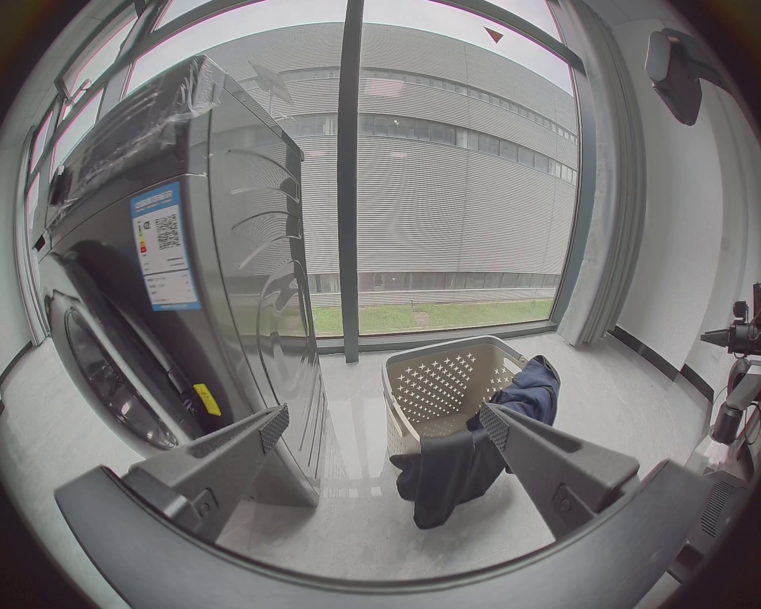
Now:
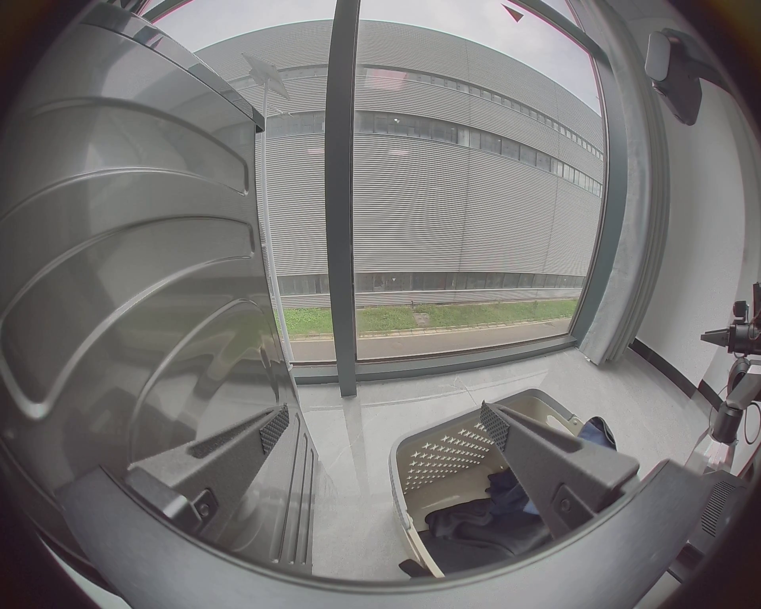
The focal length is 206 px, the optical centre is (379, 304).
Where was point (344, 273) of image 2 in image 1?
[350, 259]
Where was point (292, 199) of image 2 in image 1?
[310, 202]
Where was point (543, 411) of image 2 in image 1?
[499, 354]
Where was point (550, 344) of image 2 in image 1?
[531, 327]
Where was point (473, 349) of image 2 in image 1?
[458, 329]
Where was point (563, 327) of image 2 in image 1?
[542, 313]
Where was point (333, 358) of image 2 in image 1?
[340, 334]
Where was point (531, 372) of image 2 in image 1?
hidden
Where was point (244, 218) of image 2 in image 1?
[296, 215]
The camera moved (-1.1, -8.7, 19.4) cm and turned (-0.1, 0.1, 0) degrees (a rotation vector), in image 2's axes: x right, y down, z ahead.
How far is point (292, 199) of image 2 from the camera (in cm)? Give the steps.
Match in image 1: (310, 202)
Lens distortion: too large to triangulate
Depth by eye ≈ 57.4 cm
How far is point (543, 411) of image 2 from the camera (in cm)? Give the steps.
Match in image 1: (499, 354)
Lens distortion: too large to triangulate
Depth by eye ≈ 34.8 cm
